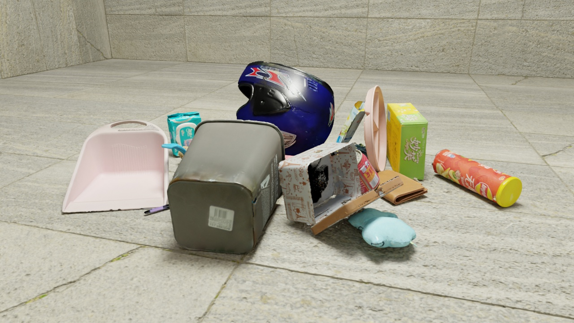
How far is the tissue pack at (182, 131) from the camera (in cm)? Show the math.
Opposite edges: (178, 113), (178, 156)
Actual size parallel to the image plane ≈ 12.8 cm
Size in the image = 156 - 113 = 43 px
Focal length ≈ 410 px
Distance = focal length * actual size / size in the image = 410 * 12.8 / 43 = 122.0 cm
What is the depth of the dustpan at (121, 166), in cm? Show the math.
Opposite edges: (69, 184), (168, 184)
Actual size parallel to the image plane ≈ 23.7 cm
Size in the image = 168 - 69 = 99 px
Distance = focal length * actual size / size in the image = 410 * 23.7 / 99 = 98.2 cm
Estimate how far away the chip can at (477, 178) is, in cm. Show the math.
Opposite edges: (433, 161), (519, 196)
Actual size parallel to the image plane ≈ 22.4 cm
Size in the image = sqrt((519 - 433)^2 + (196 - 161)^2) = 93 px
Distance = focal length * actual size / size in the image = 410 * 22.4 / 93 = 98.8 cm
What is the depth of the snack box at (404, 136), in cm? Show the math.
Opposite edges: (409, 103), (409, 177)
Actual size parallel to the image plane ≈ 20.3 cm
Size in the image = 177 - 103 = 74 px
Distance = focal length * actual size / size in the image = 410 * 20.3 / 74 = 112.5 cm
